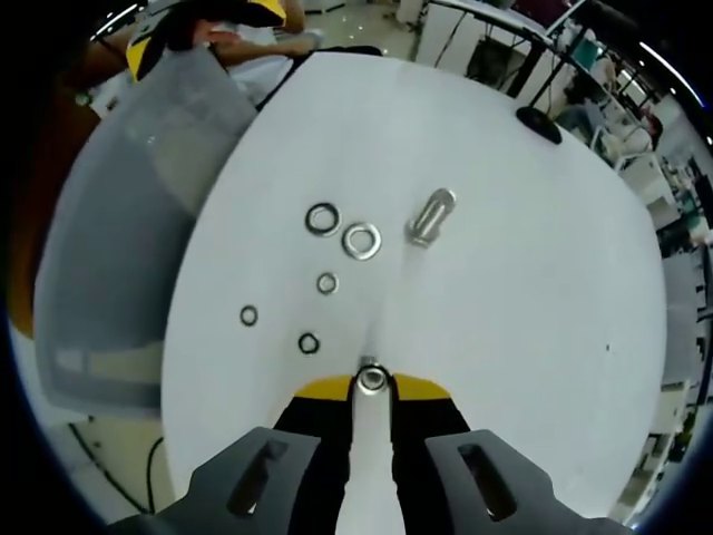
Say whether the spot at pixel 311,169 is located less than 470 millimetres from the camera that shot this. Yes
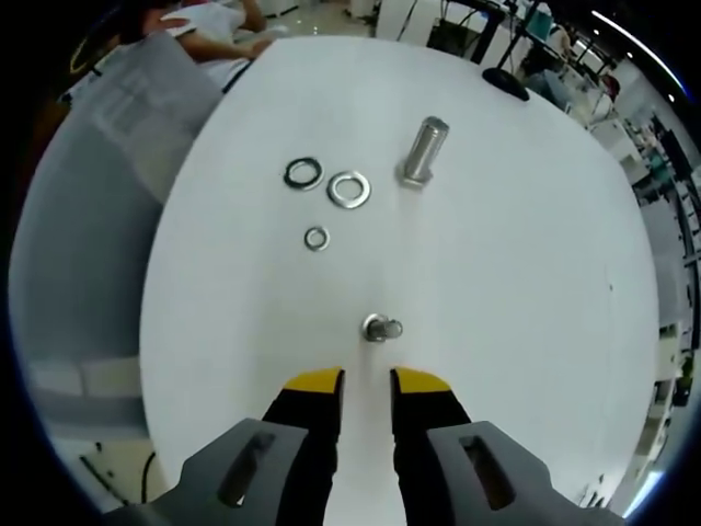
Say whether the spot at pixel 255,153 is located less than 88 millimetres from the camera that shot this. No
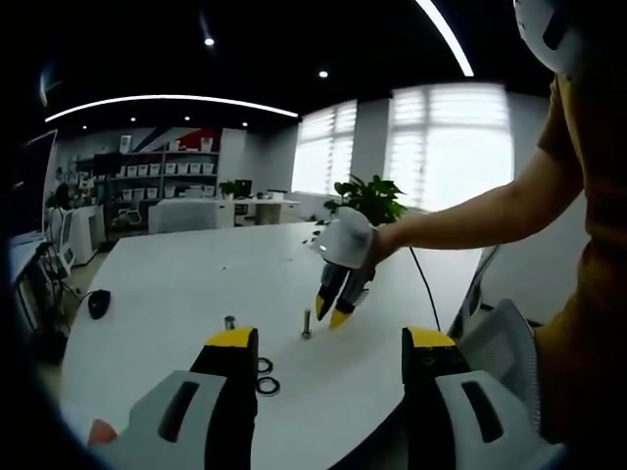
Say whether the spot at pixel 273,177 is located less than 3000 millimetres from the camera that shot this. No
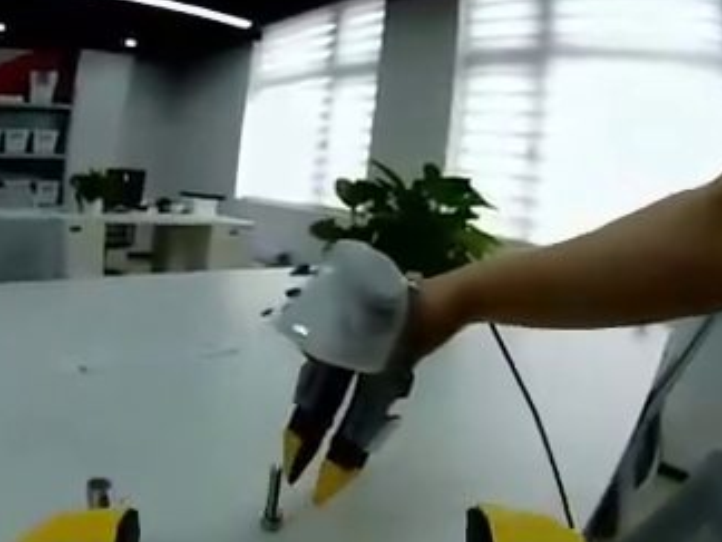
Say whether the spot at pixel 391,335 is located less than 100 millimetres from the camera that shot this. No
